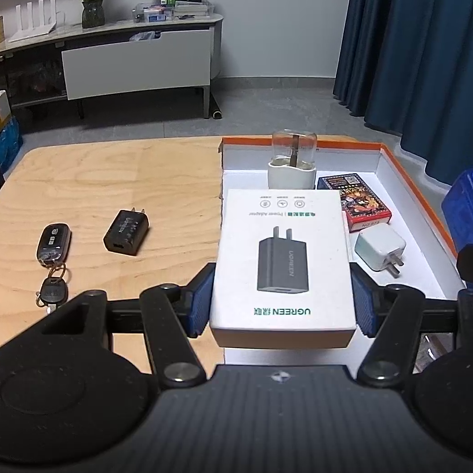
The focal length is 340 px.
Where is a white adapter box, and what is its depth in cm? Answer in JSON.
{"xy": [283, 262], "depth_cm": 13.8}
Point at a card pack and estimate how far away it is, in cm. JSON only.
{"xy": [357, 203], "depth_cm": 38.2}
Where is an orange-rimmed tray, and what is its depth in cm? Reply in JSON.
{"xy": [414, 192], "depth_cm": 38.7}
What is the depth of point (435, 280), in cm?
32.4
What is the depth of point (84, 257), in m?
0.29
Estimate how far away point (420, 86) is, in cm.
123.0
